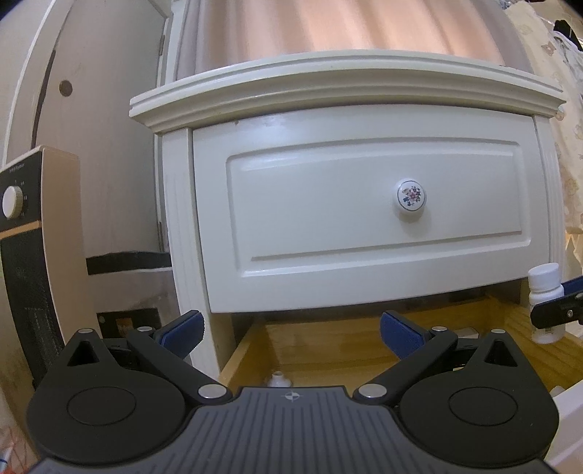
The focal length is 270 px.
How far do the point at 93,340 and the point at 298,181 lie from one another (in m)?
0.208

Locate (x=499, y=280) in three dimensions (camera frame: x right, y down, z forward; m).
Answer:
(0.223, 0.036, 0.228)

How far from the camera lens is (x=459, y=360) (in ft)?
0.270

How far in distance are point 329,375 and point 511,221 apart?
0.979 feet

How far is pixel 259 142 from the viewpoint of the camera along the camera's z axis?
0.800ft

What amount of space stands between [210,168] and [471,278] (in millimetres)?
285

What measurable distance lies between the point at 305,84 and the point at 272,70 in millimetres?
32

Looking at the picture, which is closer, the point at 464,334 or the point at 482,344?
the point at 482,344

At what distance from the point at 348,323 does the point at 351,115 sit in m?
0.267

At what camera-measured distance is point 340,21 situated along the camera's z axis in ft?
2.111

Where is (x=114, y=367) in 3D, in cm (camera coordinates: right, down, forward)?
(-5.2, 3.5, 6.2)

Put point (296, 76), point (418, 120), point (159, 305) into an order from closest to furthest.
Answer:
1. point (296, 76)
2. point (418, 120)
3. point (159, 305)

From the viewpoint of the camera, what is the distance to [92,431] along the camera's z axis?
0.118 feet

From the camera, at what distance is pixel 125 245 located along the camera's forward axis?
2.023 ft

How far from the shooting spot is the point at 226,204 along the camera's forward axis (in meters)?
0.253

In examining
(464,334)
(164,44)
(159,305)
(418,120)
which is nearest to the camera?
(418,120)

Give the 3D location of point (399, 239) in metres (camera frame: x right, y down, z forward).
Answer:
(0.100, -0.007, 0.238)

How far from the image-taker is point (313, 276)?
0.819 ft

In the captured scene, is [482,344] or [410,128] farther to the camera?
[410,128]

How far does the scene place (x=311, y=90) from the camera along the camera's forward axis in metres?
0.217

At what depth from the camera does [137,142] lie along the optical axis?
67.7cm

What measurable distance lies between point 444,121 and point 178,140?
270 millimetres
